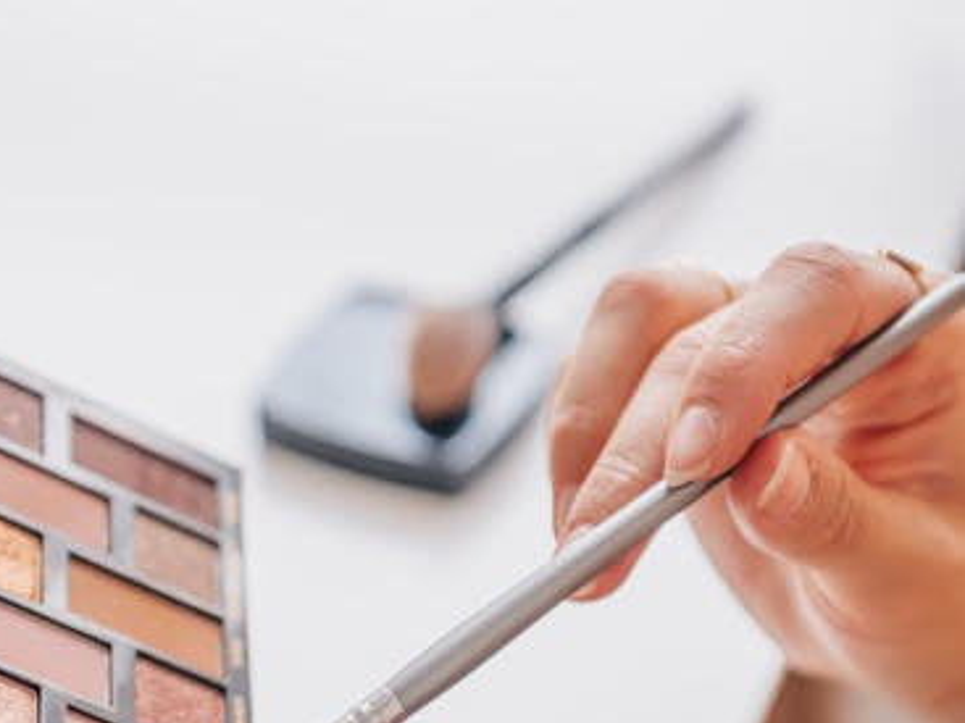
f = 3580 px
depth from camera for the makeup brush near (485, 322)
1.024 m
